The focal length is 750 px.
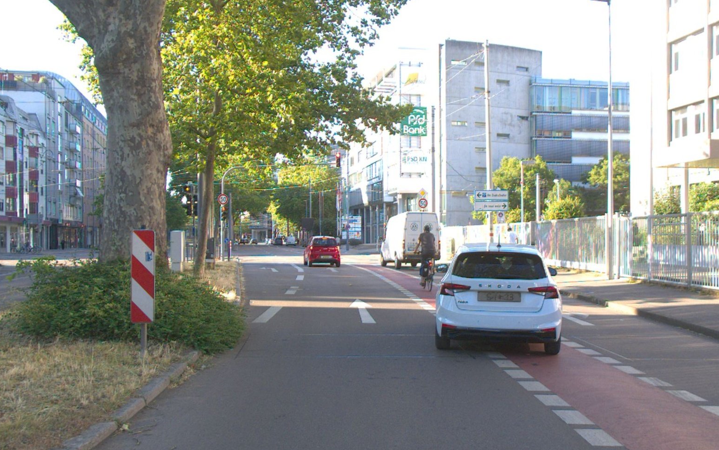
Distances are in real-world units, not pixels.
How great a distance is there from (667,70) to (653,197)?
11.9m

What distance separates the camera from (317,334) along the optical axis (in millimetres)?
11526

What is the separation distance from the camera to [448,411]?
6.63 meters

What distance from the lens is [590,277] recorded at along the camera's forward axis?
983 inches

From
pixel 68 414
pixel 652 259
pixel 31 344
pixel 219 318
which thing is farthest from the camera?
pixel 652 259

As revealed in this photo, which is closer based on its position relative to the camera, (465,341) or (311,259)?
(465,341)

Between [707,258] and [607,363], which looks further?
[707,258]

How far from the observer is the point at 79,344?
8.93 metres

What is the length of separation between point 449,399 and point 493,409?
0.52m

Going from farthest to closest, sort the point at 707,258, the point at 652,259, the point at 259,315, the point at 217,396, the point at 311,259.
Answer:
the point at 311,259 → the point at 652,259 → the point at 707,258 → the point at 259,315 → the point at 217,396

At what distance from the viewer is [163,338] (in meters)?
9.35

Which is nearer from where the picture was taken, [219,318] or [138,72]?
[219,318]

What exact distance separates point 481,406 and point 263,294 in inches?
497

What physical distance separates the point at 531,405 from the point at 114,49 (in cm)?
771

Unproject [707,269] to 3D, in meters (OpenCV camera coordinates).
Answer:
(8.59, 1.05, 18.16)

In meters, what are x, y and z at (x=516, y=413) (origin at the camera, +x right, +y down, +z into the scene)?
(1.39, 1.59, 6.55)

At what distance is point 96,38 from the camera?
11.2 metres

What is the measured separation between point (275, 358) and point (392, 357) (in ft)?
4.82

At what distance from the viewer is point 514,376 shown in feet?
27.8

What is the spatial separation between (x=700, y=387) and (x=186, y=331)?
20.1ft

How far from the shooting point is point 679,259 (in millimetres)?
19662

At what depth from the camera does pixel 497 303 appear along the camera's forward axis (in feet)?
31.1

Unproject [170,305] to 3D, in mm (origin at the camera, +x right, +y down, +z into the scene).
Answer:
(-2206, 900, 8817)
